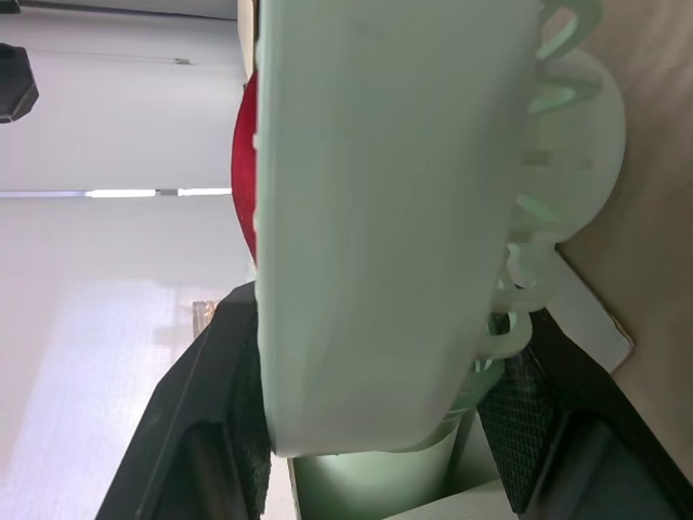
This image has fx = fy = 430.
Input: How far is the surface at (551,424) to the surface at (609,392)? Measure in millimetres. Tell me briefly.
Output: The distance of the surface at (551,424) from the surface at (609,392) is about 10 millimeters.
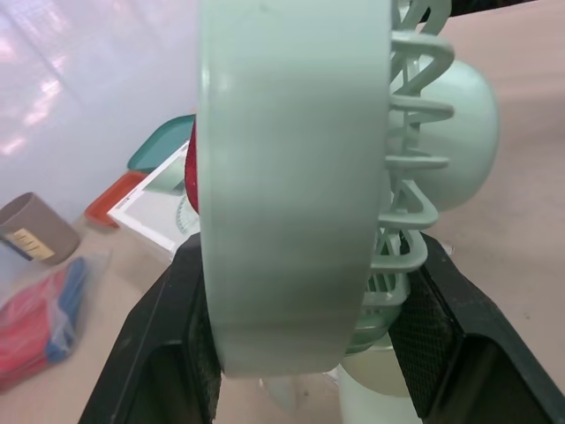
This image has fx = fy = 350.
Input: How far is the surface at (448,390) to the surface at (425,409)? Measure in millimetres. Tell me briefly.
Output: The distance of the surface at (448,390) from the surface at (425,409) is about 7 millimeters.
